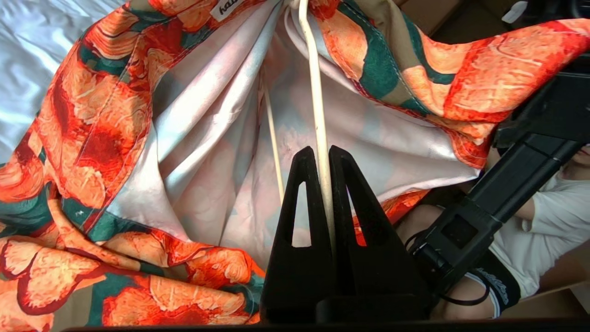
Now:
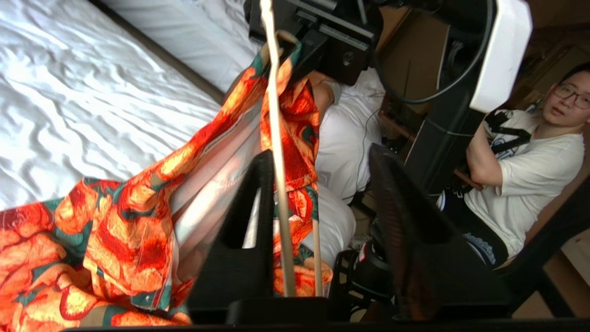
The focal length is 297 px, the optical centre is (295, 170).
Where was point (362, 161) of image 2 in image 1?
hidden
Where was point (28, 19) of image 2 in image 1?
out of view
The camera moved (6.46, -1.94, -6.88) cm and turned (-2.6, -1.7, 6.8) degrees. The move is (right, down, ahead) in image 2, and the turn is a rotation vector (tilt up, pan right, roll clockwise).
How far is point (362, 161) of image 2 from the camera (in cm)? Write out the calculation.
Match in image 1: hidden, so can't triangulate
Depth by eye ≈ 144.1 cm
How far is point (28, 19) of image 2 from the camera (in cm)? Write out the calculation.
Match in image 1: out of view, so can't triangulate
Depth by eye ≈ 75.5 cm
